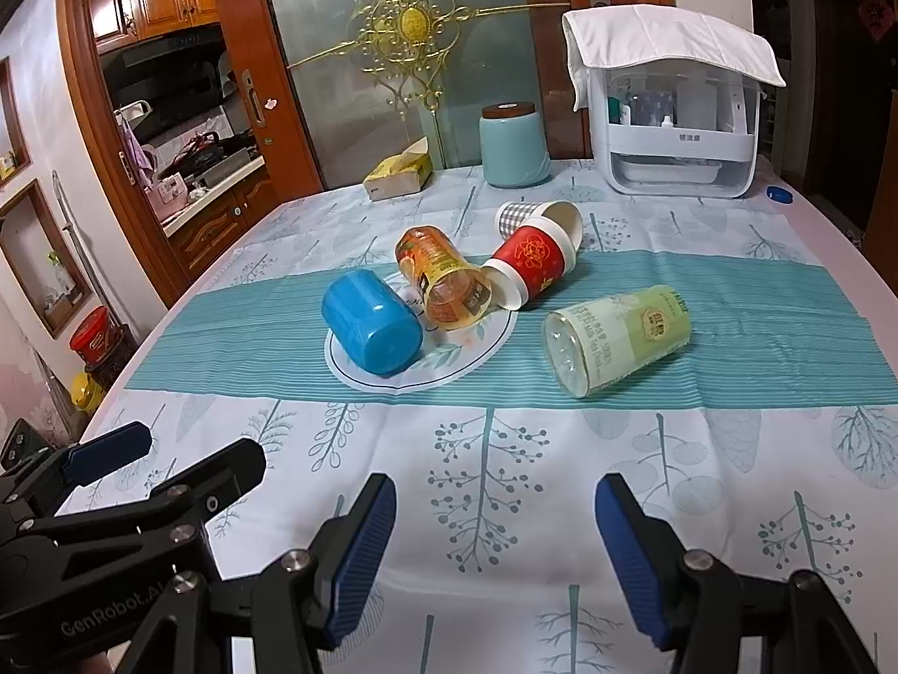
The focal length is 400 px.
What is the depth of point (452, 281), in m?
0.351
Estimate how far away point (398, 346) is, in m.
0.333
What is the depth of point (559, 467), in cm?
26.5
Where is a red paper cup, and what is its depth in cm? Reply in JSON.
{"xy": [535, 256], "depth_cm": 35.6}
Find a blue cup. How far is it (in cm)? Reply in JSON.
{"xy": [375, 327], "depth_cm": 31.6}
